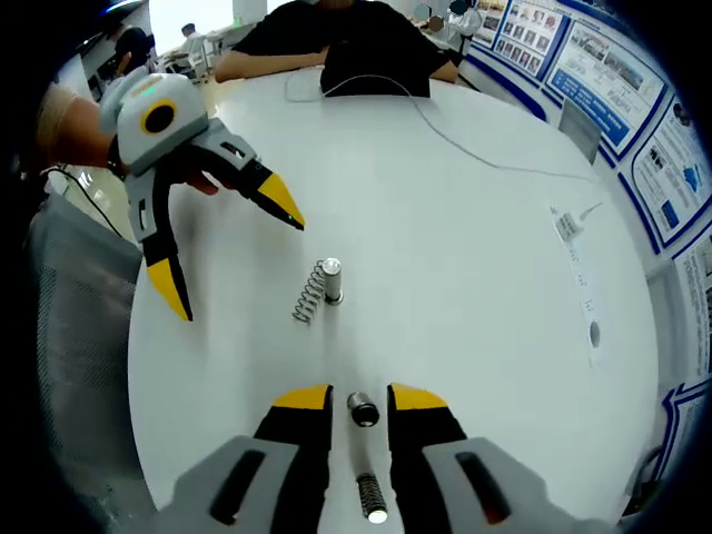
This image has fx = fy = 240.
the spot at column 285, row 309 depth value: 18.4 cm.
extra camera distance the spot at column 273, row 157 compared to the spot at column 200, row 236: 5.3 cm.
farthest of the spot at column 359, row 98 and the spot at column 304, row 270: The spot at column 359, row 98.
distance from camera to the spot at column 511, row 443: 14.9 cm.
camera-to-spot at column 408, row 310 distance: 19.5 cm.
